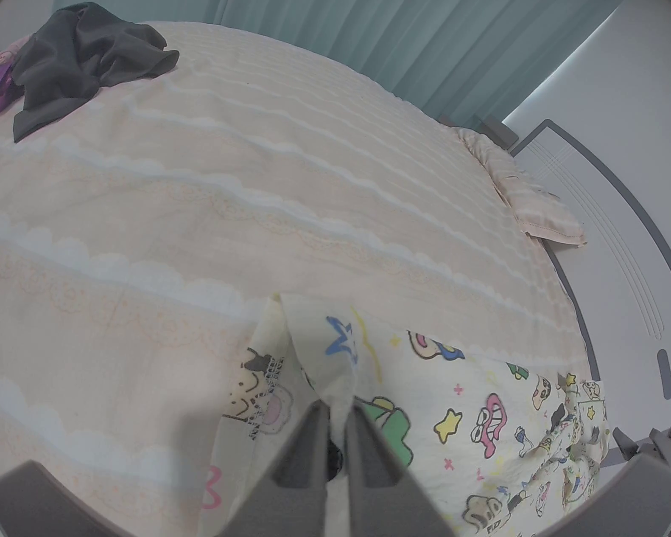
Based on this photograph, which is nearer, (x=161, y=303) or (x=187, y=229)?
(x=161, y=303)

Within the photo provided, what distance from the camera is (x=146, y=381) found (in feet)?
0.210

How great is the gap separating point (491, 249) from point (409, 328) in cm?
25.9

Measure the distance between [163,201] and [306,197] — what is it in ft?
0.316

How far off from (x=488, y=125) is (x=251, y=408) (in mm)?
1699

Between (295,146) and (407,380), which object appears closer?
(407,380)

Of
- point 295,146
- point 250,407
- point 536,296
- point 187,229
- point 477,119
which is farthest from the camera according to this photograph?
point 477,119

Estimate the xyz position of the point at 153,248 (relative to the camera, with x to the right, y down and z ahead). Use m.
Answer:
(-0.091, -0.012, 0.092)

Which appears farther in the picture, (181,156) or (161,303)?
(181,156)

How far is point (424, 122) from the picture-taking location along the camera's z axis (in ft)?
2.235

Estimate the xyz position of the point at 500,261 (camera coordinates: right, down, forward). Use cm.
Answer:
(25.5, -1.6, 29.3)

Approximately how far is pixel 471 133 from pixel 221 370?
47.36 inches

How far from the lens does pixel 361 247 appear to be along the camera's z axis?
0.158 meters

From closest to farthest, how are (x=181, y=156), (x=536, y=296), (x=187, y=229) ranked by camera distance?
(x=187, y=229), (x=181, y=156), (x=536, y=296)

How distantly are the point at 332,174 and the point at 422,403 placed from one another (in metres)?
0.191

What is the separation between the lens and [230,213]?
0.404 feet

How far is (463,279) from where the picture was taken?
0.675 feet

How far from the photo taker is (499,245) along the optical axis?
1.090 feet

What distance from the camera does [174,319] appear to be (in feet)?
0.267

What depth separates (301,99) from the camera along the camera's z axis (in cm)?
27.8

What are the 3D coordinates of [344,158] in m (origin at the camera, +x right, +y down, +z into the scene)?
(0.009, -0.118, 0.223)

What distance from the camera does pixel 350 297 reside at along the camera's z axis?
0.130 meters

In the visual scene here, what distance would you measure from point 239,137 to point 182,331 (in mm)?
166
